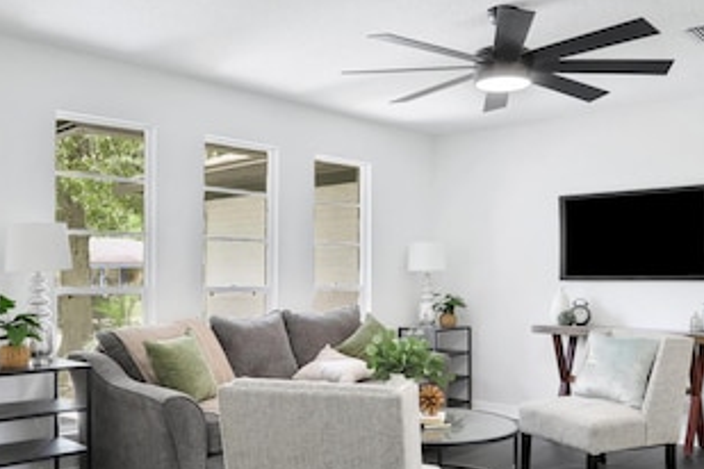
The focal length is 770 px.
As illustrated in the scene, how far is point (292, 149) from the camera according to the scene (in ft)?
20.0

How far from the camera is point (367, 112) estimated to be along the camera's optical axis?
254 inches

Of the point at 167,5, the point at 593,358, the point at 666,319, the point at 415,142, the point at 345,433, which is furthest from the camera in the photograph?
the point at 415,142

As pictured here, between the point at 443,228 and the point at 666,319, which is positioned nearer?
the point at 666,319

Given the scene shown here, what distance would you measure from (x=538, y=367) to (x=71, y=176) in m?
4.08

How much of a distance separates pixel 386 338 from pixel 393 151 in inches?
124

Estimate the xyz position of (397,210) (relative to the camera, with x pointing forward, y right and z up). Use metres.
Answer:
(7.05, 0.41, 0.21)

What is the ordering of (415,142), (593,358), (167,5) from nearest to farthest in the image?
(167,5) < (593,358) < (415,142)

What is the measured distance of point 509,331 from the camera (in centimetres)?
682

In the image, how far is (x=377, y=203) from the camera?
686cm

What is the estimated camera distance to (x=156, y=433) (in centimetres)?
384

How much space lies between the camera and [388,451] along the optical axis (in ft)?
8.16

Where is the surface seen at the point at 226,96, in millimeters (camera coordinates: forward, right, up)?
(5591, -902, 980)

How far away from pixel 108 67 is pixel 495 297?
383 cm

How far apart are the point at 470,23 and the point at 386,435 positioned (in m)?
2.55

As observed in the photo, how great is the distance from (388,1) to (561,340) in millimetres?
3440

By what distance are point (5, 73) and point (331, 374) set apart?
8.70 ft

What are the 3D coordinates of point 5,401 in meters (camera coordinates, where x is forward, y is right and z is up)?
(4.20, -1.92, -0.93)

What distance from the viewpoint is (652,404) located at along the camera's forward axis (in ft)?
14.6

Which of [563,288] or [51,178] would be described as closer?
[51,178]

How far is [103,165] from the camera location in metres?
4.98

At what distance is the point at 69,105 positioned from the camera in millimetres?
4695

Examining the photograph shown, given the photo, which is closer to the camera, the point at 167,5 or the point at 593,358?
the point at 167,5
